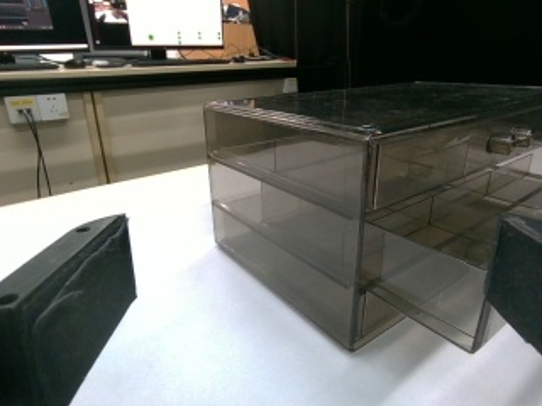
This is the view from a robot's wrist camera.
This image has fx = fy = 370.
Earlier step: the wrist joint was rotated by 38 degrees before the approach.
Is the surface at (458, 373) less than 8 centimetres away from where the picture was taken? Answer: No.
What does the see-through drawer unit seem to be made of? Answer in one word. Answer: Plastic
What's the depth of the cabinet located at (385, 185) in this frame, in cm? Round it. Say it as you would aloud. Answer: Fifteen centimetres.
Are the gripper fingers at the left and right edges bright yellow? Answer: No, they are black.
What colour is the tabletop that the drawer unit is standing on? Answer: The tabletop is white.
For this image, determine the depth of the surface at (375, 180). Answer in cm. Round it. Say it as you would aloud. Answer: Fifteen centimetres.
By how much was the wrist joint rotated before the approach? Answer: 38 degrees
